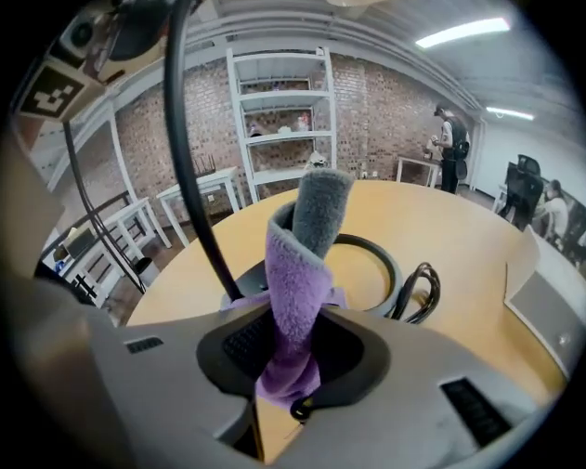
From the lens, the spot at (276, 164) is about 190.6 cm away.
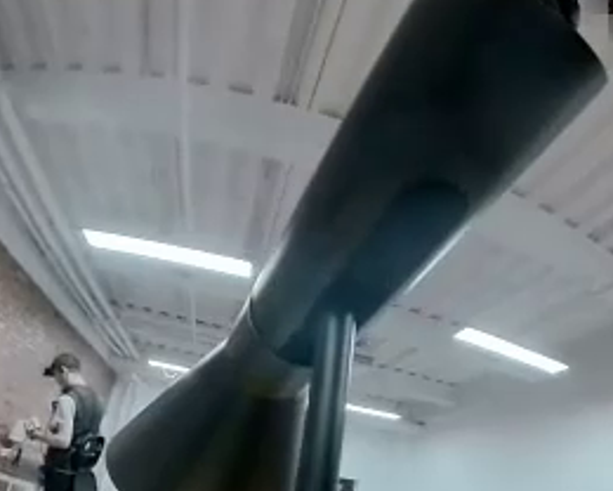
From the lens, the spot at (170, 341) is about 444.2 cm away.
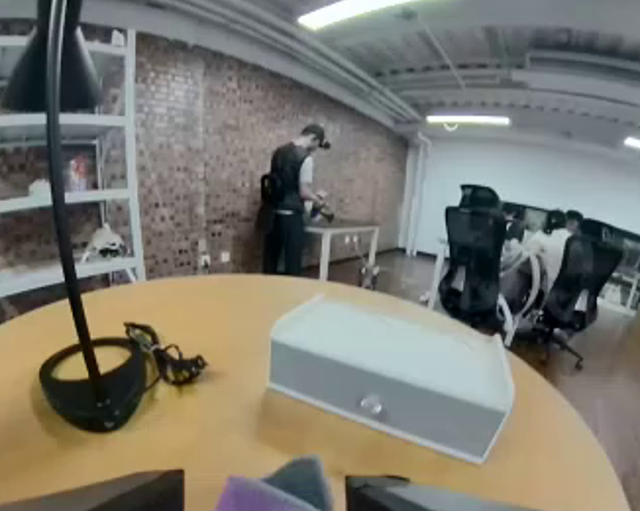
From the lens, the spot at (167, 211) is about 232.6 cm away.
